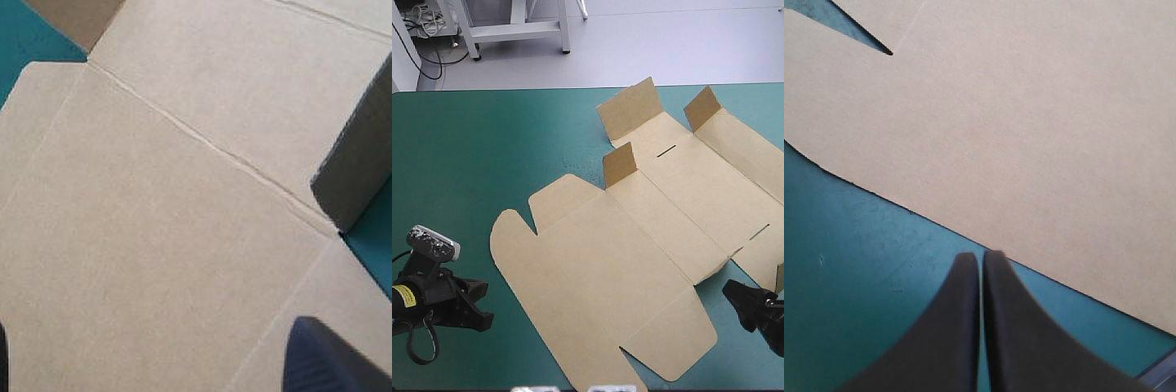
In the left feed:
Prompt: Depth to the sheet at pixel (x=149, y=243), please. Report lengths in centimetres.
Response: Approximately 39.8 cm.

Prompt: Find the left/right offset of the sheet at pixel (x=149, y=243) relative to the tips of the gripper. Report lengths in centimetres.
Response: 0.7 cm to the right.

